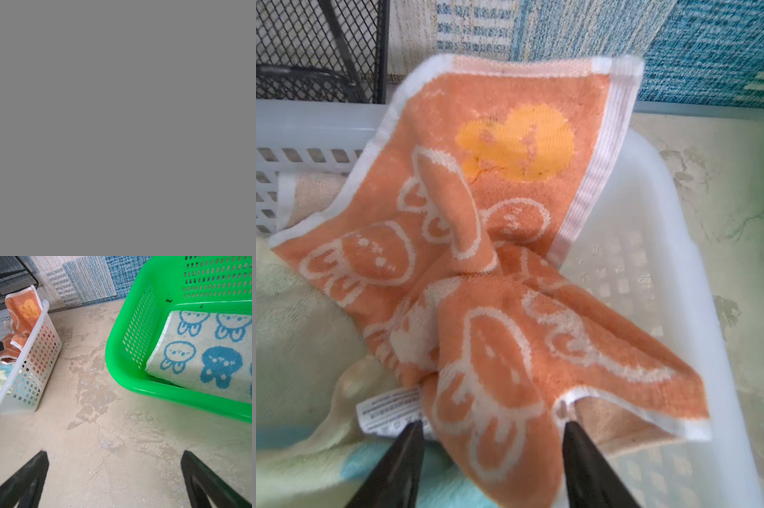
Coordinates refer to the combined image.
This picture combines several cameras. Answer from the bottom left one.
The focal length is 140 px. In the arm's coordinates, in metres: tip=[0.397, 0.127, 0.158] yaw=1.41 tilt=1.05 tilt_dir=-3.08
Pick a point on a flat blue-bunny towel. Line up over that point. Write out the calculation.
Flat blue-bunny towel: at (242, 354)
Spot straight below the gripper: (147, 466)
Error right in the image ≈ 0.156 m
Error up in the image ≈ 0.128 m
Image right, in the arm's axes = (cos(yaw), sin(yaw)) = (cos(1.41), sin(1.41)) = (0.160, 0.987)
Image up, in the arm's axes = (-sin(yaw), cos(yaw)) = (-0.987, 0.160)
Move = error right × image right + error up × image up = 0.156 × (0.160, 0.987) + 0.128 × (-0.987, 0.160) = (-0.101, 0.174) m
Goal = tip + move = (0.397, 0.127) + (-0.101, 0.174) = (0.296, 0.301) m
Length of the move = √((-0.101)² + 0.174²) = 0.201 m
Lined up before moving (within 0.02 m)? 0.201 ≥ 0.02, so no
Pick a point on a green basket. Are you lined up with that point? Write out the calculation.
Green basket: at (133, 321)
Spot straight below the gripper: (147, 466)
Error right in the image ≈ 0.014 m, after correcting for the viewing angle (in raw pixels, the point is left of the landing spot)
Error up in the image ≈ 0.189 m
Image right, in the arm's axes = (cos(yaw), sin(yaw)) = (cos(1.41), sin(1.41)) = (0.160, 0.987)
Image up, in the arm's axes = (-sin(yaw), cos(yaw)) = (-0.987, 0.160)
Move = error right × image right + error up × image up = 0.014 × (0.160, 0.987) + 0.189 × (-0.987, 0.160) = (-0.184, 0.044) m
Goal = tip + move = (0.397, 0.127) + (-0.184, 0.044) = (0.213, 0.171) m
Length of the move = √((-0.184)² + 0.044²) = 0.189 m
Lined up (within 0.02 m)? 0.189 ≥ 0.02, so no
